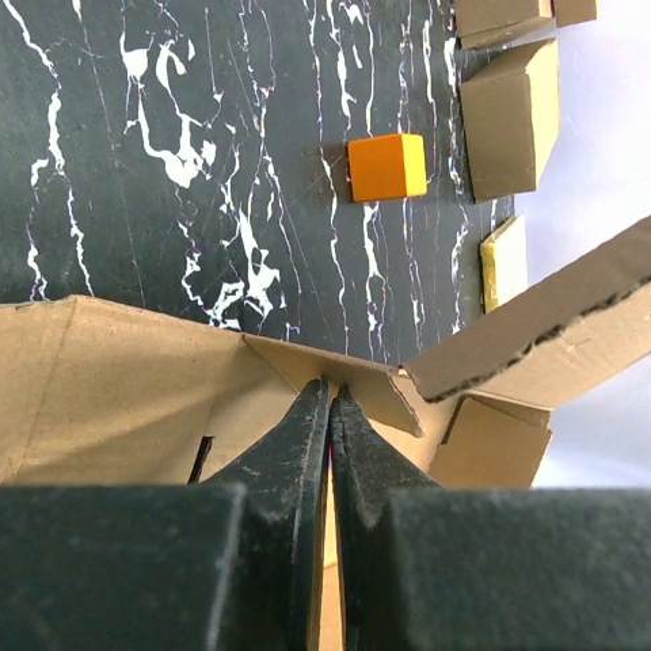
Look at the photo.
Compared with the right side of the image, does the left side show less or more of the plain brown paper box @ (77, 389)?
Options: less | more
more
Relative to the plain brown paper box @ (77, 389), is the camera's pointing error a leftward one?
Options: yes | no
no
